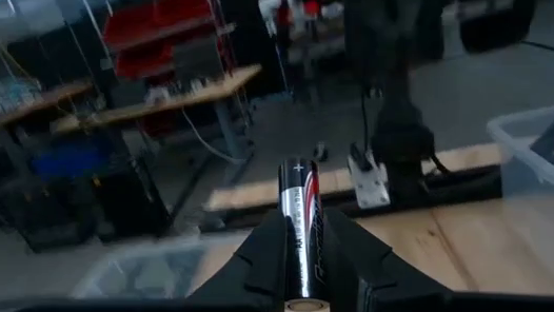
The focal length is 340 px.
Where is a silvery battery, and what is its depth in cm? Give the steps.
Position in the image: (298, 174)
Opposite edges: (297, 160), (307, 310)
Size in pixels = √((307 - 297)² + (310 - 160)²) = 150 px
Real size ≈ 4.7 cm
Depth = focal length × real size / size in pixels = 340 × 4.7 / 150 = 10.7 cm
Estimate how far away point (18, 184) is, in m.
2.487
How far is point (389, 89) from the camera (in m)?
0.516
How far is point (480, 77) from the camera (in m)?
3.157
